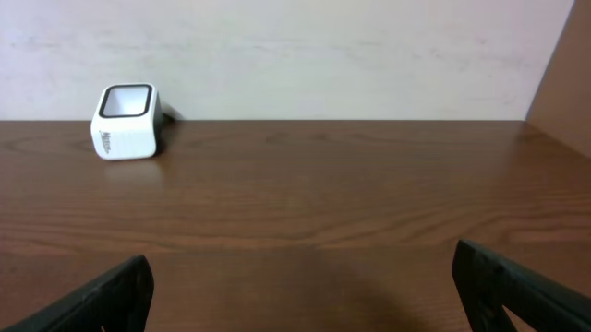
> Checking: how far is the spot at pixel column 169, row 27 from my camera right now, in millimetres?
Around 517 millimetres.
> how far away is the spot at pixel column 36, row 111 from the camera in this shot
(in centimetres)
Around 58.3 centimetres.
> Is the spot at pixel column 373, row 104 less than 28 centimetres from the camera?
No.
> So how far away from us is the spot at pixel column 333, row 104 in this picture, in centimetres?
Around 60.2 centimetres.
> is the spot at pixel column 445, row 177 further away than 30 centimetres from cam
Yes.
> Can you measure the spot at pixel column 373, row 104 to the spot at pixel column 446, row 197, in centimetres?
Around 26.4 centimetres.
